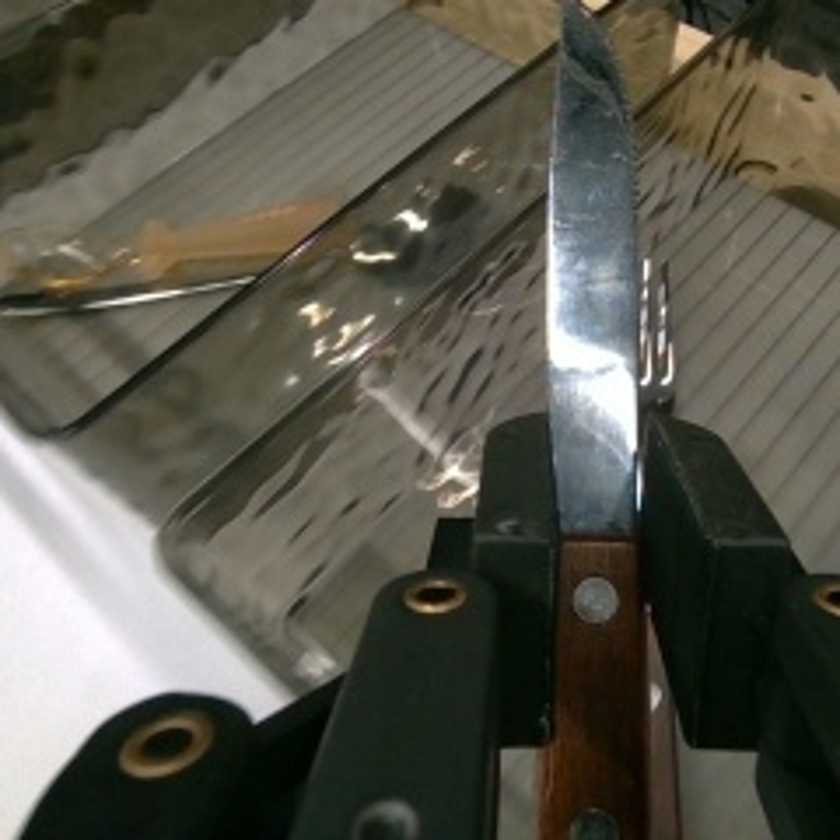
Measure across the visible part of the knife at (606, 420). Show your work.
Physical size ≈ 1.1 cm
Edges: (551, 420), (638, 420)
Size in the image = 638 - 551 = 87 px
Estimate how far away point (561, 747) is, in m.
0.079
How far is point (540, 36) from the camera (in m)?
0.335
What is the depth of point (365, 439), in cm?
20.2
